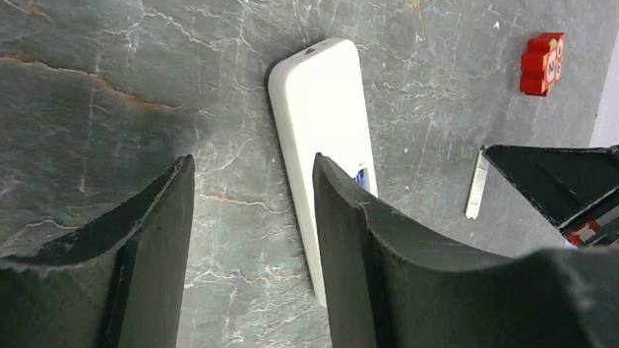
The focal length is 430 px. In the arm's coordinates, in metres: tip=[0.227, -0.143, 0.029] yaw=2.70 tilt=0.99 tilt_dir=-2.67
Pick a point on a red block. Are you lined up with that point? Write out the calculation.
Red block: pixel (541, 59)
Where the gripper would land if lowered straight down: (218, 159)
Gap right in the picture ≈ 0.349 m
Gap up in the picture ≈ 0.034 m
Picture right, in the arm's axes = (cos(yaw), sin(yaw)) = (cos(2.70), sin(2.70)) = (-0.904, 0.427)
Picture up, in the arm's axes = (-sin(yaw), cos(yaw)) = (-0.427, -0.904)
Move = gap right × picture right + gap up × picture up = 0.349 × (-0.904, 0.427) + 0.034 × (-0.427, -0.904) = (-0.330, 0.118) m
New position = tip + move = (0.227, -0.143) + (-0.330, 0.118) = (-0.103, -0.025) m
Length of the move = √((-0.330)² + 0.118²) = 0.350 m
Lined up (within 0.02 m)? 0.350 ≥ 0.02, so no
